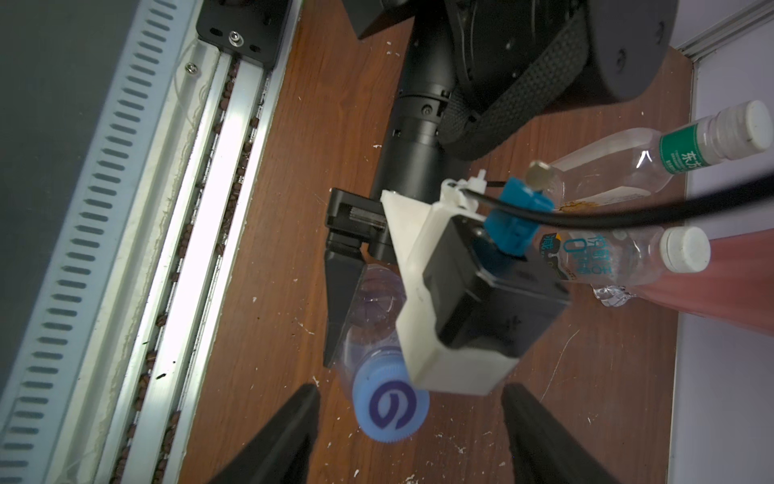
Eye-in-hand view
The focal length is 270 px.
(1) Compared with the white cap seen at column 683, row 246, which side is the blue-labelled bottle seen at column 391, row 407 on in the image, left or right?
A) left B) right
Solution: A
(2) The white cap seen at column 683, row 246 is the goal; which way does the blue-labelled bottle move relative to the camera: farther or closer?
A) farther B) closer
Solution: A
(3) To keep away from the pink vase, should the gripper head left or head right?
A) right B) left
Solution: B
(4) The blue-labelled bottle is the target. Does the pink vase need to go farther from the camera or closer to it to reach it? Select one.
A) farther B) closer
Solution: B
